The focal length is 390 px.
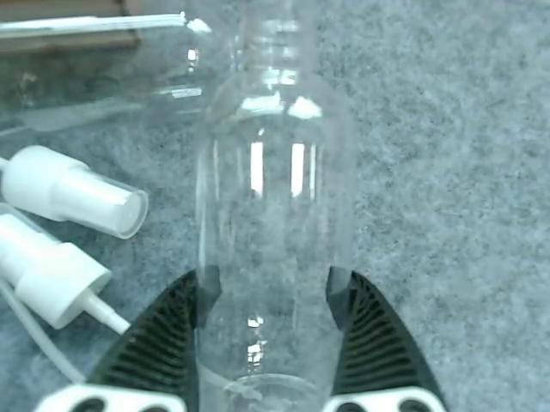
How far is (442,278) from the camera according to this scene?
14.3 cm

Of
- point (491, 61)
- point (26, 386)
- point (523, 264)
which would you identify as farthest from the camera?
point (491, 61)

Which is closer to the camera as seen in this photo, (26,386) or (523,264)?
(26,386)

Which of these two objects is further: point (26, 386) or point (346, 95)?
point (346, 95)

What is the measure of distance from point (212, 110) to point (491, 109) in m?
0.12

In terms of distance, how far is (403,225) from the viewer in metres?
0.15

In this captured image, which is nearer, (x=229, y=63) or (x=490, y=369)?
(x=490, y=369)

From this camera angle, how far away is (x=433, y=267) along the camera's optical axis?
0.473ft

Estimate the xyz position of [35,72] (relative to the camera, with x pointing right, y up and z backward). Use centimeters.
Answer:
(-9.8, 5.3, -15.3)

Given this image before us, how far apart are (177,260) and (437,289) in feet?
0.31

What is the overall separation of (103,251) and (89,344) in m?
0.03

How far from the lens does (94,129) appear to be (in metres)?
0.15

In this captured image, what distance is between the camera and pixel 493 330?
141mm

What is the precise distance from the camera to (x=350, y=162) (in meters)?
0.15

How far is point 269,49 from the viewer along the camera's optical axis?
16.1 cm

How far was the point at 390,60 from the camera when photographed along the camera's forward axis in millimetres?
165

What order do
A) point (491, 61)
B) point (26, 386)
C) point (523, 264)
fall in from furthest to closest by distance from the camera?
point (491, 61) > point (523, 264) > point (26, 386)

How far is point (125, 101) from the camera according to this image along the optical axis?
0.15 meters

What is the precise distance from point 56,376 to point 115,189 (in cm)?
6.4

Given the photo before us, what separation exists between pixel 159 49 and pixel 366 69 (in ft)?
0.28

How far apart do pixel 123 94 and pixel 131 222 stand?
0.06m

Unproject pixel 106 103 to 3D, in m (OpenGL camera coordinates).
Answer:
(-0.069, 0.040, -0.151)

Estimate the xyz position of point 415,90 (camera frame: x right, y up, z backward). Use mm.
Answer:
(55, 48, -162)
